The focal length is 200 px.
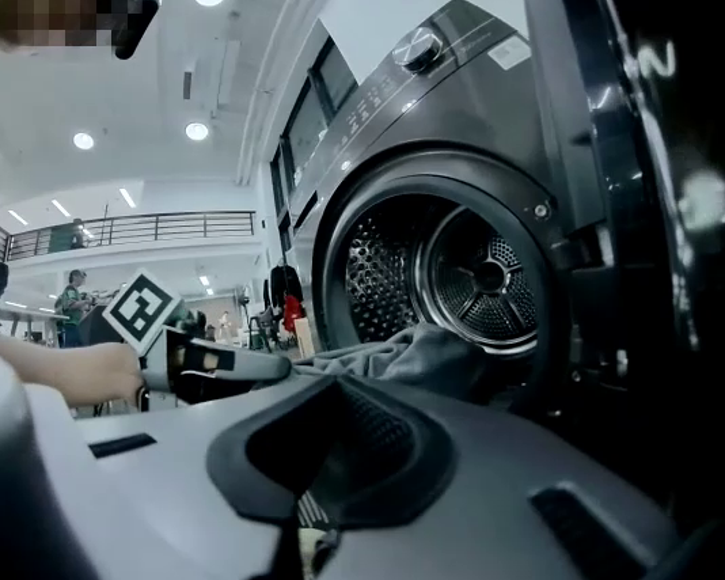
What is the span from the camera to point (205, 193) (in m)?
4.107

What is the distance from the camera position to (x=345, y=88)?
195.8 cm

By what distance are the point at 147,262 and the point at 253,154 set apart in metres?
3.703

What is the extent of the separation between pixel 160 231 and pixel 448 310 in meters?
5.794

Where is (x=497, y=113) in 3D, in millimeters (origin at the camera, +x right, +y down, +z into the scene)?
(129, -155, 132)

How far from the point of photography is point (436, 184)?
0.685 ft

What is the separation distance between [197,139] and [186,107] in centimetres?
78.5

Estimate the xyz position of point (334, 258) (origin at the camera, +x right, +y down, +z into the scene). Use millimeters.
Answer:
(-55, -62, 401)

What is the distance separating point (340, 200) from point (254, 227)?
5431 mm

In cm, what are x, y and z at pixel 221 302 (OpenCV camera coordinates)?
(-364.4, 37.3, 459.7)

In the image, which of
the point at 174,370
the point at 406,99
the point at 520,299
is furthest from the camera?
the point at 520,299

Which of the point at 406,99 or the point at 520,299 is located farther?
the point at 520,299

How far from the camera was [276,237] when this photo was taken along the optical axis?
160.51 inches

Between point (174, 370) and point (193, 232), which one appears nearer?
point (174, 370)

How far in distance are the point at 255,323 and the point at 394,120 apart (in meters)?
3.840

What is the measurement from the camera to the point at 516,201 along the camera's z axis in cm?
15.3

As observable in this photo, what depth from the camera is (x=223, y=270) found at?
4.675 m

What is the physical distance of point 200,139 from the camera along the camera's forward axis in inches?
119.06

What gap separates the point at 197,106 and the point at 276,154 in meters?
2.121

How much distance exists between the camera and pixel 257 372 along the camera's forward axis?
15.9cm

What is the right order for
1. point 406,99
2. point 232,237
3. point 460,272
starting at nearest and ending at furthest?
1. point 406,99
2. point 460,272
3. point 232,237

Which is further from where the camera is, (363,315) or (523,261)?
(363,315)

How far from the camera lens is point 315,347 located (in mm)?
500
